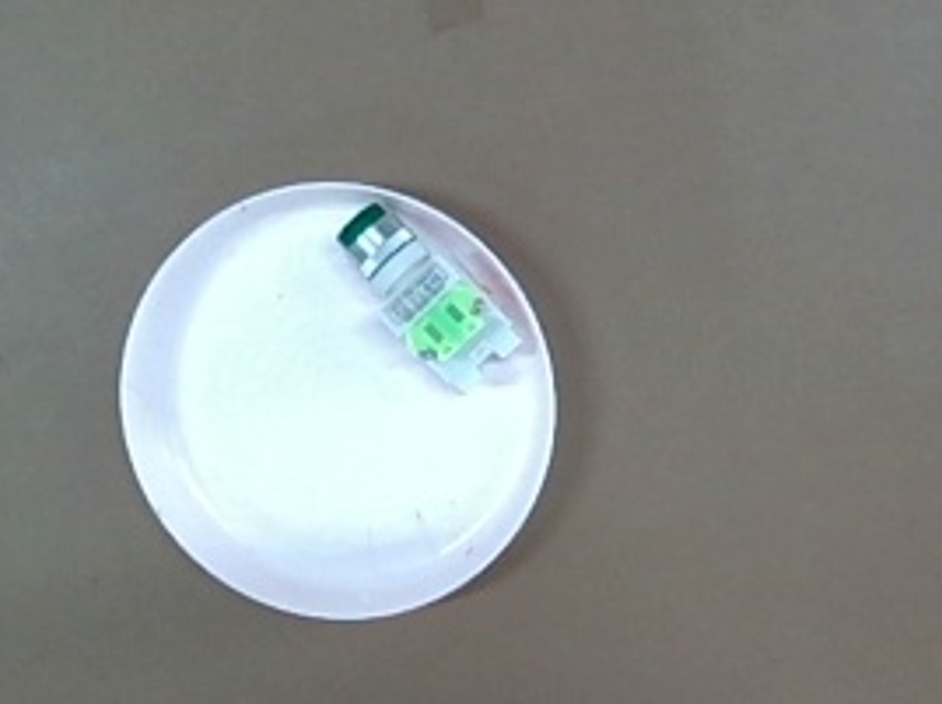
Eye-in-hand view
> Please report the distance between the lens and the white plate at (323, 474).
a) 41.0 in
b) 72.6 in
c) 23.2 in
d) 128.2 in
c)
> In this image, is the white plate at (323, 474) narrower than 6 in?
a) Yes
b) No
b)
